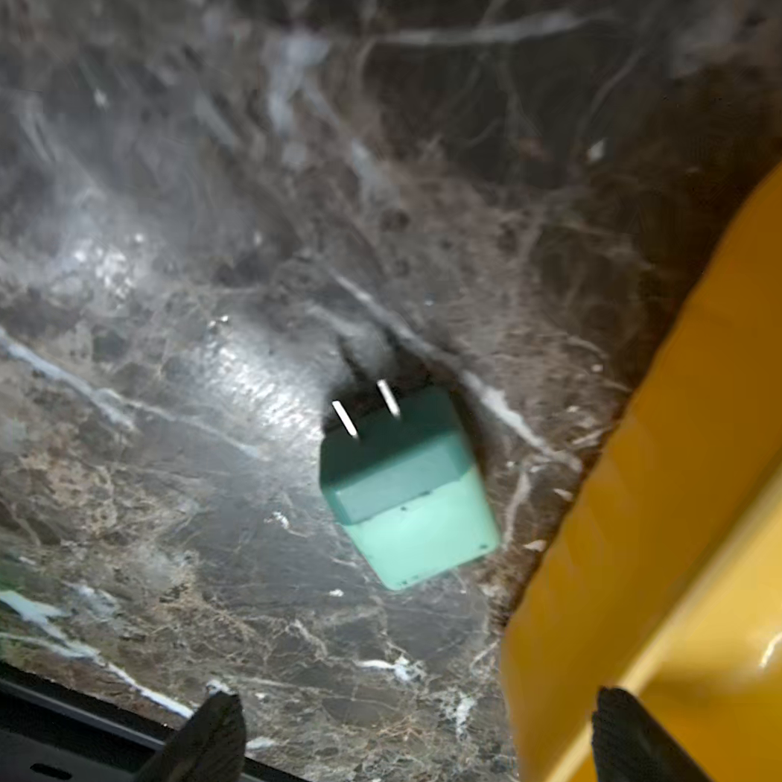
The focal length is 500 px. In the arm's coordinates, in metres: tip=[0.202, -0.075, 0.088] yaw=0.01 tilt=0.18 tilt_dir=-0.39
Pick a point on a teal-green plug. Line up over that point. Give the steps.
Teal-green plug: at (401, 482)
Spot straight below the gripper: (382, 522)
Offset right in the picture ≈ 0.006 m
Offset up in the picture ≈ 0.012 m
Picture right, in the arm's axes = (cos(yaw), sin(yaw)) = (cos(0.01), sin(0.01)) = (1.000, 0.010)
Picture up, in the arm's axes = (-sin(yaw), cos(yaw)) = (-0.010, 1.000)
Move = offset right × picture right + offset up × picture up = 0.006 × (1.000, 0.010) + 0.012 × (-0.010, 1.000) = (0.006, 0.012) m
New position = tip + move = (0.202, -0.075) + (0.006, 0.012) = (0.208, -0.063) m
Length of the move = √(0.006² + 0.012²) = 0.013 m
Already lined up (within 0.02 m)? 0.013 < 0.02, so yes
